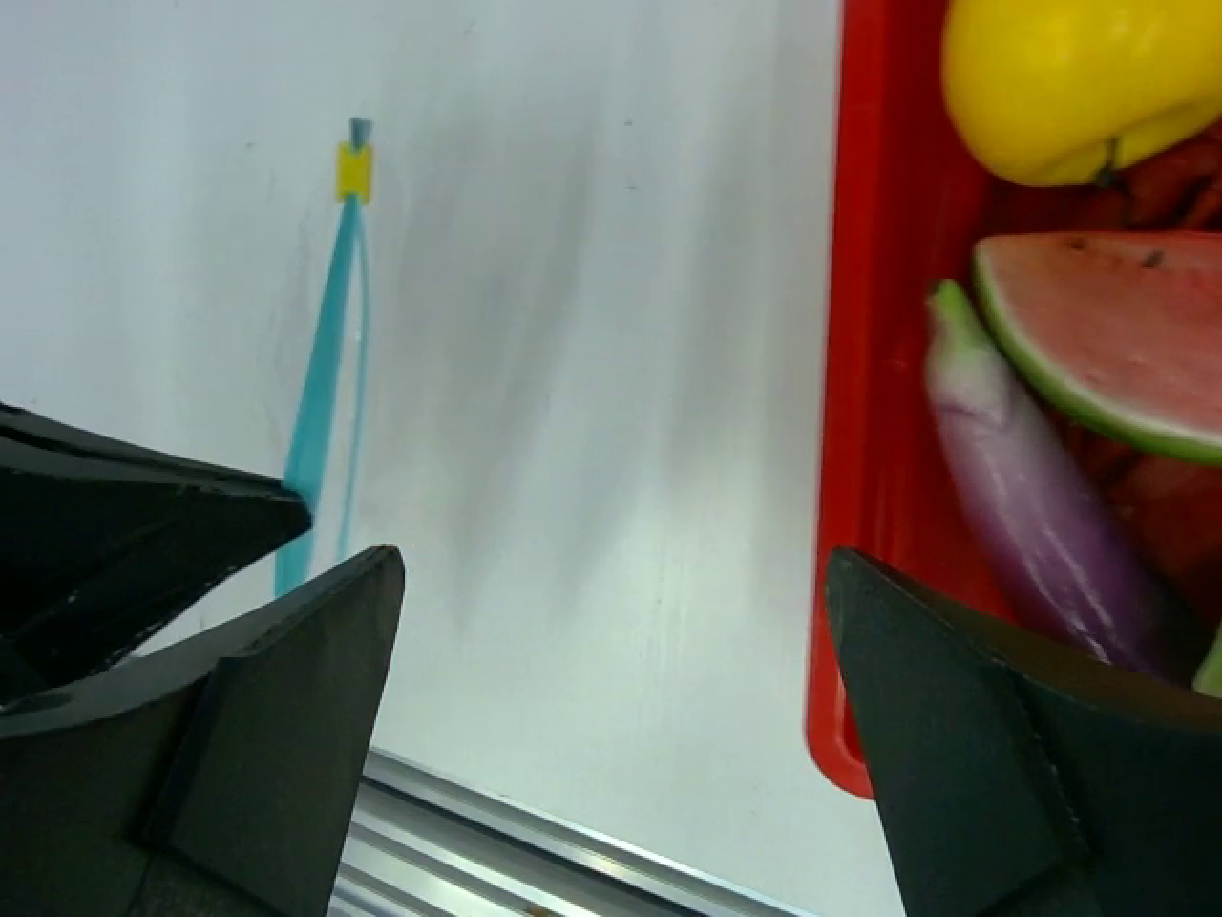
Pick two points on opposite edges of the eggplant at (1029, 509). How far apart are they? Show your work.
True size: about 3.7 cm
Edges: (981, 543), (1081, 473)
Apparent size = sqrt((1081 - 981)^2 + (543 - 473)^2) = 122 px
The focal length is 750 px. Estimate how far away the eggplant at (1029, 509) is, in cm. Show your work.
Distance from the camera = focal length * true size / apparent size = 750 * 3.7 / 122 = 22.7 cm
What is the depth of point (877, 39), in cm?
21.8
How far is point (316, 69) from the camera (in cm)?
40.6
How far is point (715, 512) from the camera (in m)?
0.335
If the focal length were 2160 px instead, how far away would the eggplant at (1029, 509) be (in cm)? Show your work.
Distance from the camera = focal length * true size / apparent size = 2160 * 3.7 / 122 = 65.5 cm
